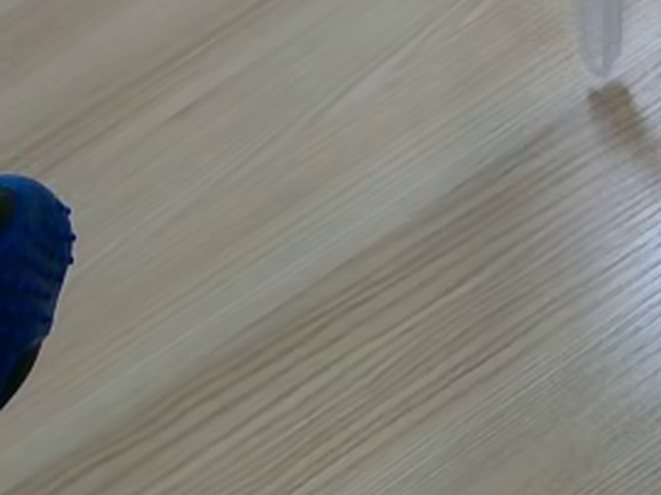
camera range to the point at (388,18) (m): 0.450
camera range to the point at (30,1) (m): 0.585
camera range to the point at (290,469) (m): 0.338
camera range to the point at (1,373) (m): 0.103
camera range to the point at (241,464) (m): 0.347
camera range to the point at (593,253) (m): 0.337
